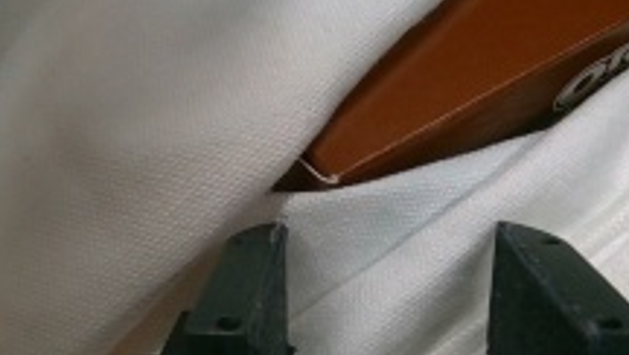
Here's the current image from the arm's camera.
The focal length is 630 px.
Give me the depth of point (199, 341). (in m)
Estimated at 0.072 metres.
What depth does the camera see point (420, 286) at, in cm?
About 9.6 centimetres.
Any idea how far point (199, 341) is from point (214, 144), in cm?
My estimate is 5.4 centimetres.
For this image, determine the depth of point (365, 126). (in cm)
12.1 centimetres from the camera.
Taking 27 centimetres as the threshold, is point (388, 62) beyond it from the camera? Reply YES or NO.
NO
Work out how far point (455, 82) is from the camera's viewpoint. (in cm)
It's roughly 12.9 centimetres from the lens.
